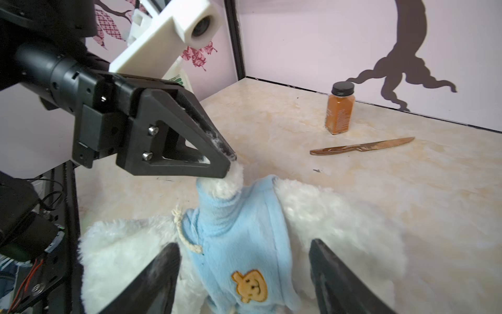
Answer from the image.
**Width of the orange spice jar located at (340, 111) please.
(1) 7.5 centimeters
(2) 5.2 centimeters
(3) 15.8 centimeters
(4) 10.9 centimeters**
(2) 5.2 centimeters

**Could you work out the distance between the copper knife located at (361, 146) and the orange spice jar located at (340, 111)?
(1) 8.4 centimeters
(2) 5.5 centimeters**
(1) 8.4 centimeters

**Which has the larger distance to the camera, the orange spice jar located at (340, 111) or the light blue shirt located at (244, 222)?
(1) the orange spice jar
(2) the light blue shirt**
(1) the orange spice jar

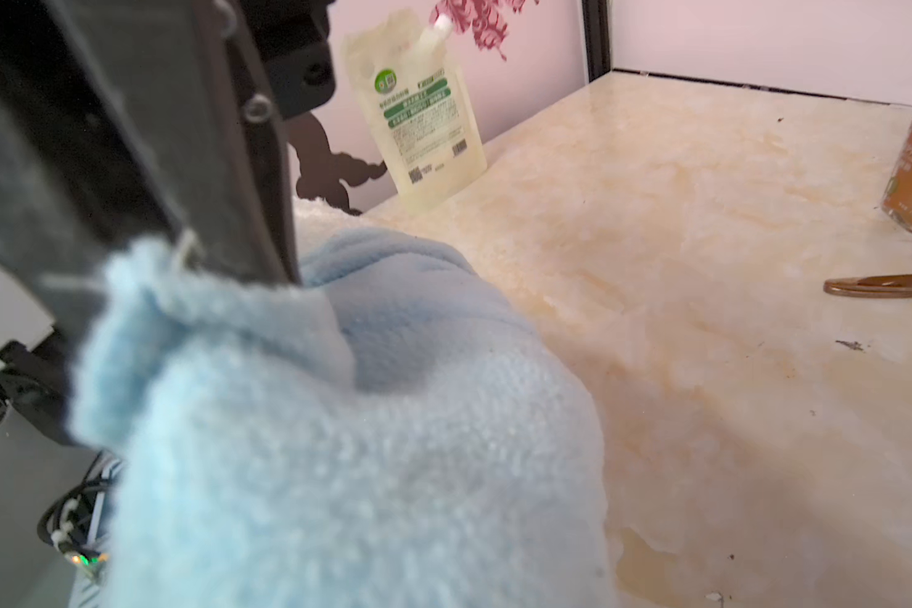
**Width of the translucent spouted pouch located at (417, 113) please.
(1) 6.4 centimeters
(2) 13.4 centimeters**
(2) 13.4 centimeters

